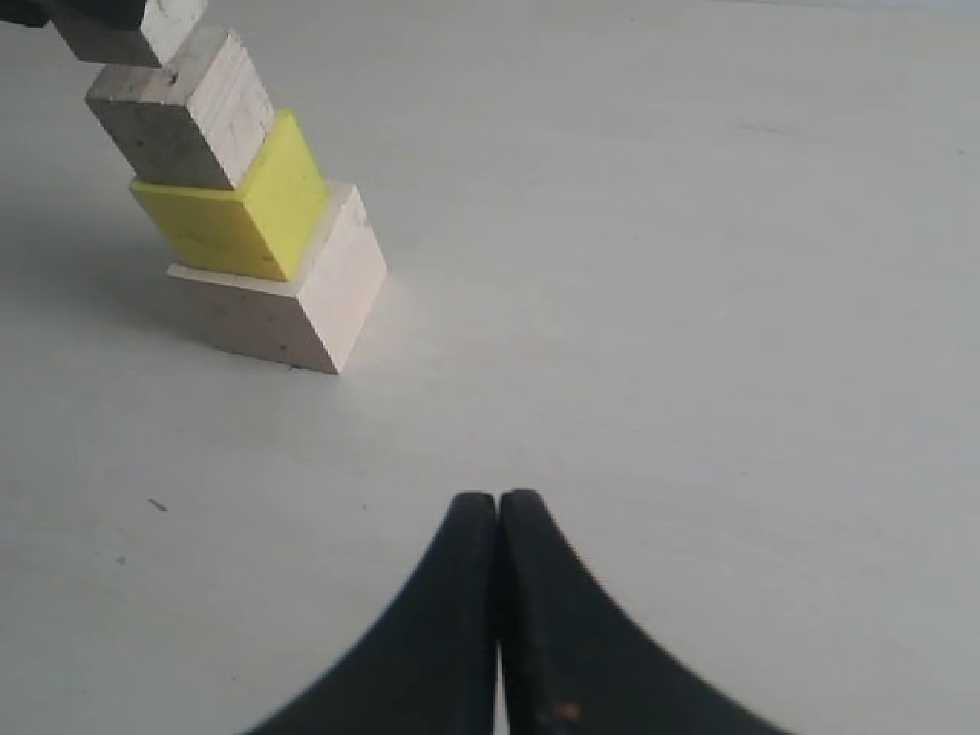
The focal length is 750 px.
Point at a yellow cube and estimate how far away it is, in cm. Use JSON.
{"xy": [250, 230], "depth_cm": 35.8}
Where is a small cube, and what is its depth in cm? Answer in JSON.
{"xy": [303, 322], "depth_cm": 40.5}
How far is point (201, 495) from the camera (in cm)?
41.9
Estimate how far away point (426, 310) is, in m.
0.470
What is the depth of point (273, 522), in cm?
40.5
